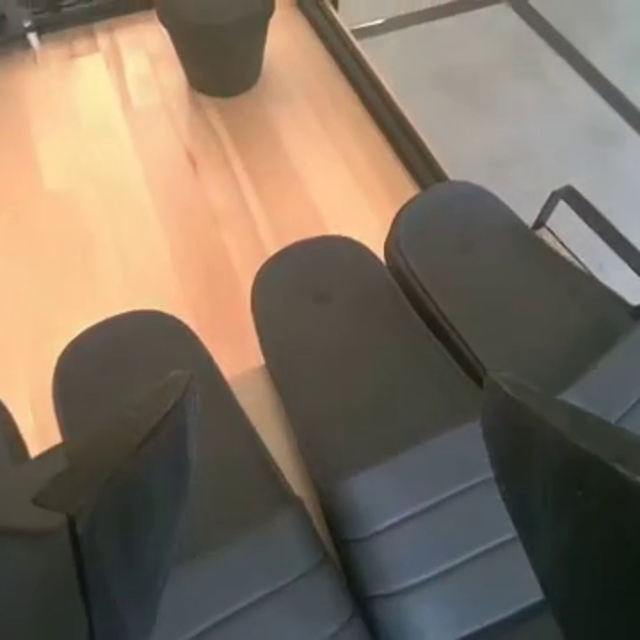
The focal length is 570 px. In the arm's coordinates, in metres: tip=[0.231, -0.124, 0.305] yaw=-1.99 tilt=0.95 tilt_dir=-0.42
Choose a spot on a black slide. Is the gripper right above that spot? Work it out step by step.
Black slide: pixel (255, 587)
Where the gripper would land: (316, 546)
Gap right in the image: about -0.022 m
Gap up in the image: about -0.014 m
Image right, in the arm's axes = (cos(yaw), sin(yaw)) = (cos(-1.99), sin(-1.99)) = (-0.407, -0.913)
Image up, in the arm's axes = (-sin(yaw), cos(yaw)) = (0.913, -0.407)
Move = gap right * image right + gap up * image up = -0.022 * (-0.407, -0.913) + (-0.014) * (0.913, -0.407) = (-0.004, 0.026) m
Target = tip + move = (0.231, -0.124) + (-0.004, 0.026) = (0.227, -0.098) m
Distance to move = sqrt((-0.004)^2 + 0.026^2) = 0.026 m
Lined up (within 0.02 m)? 0.026 >= 0.02, so no
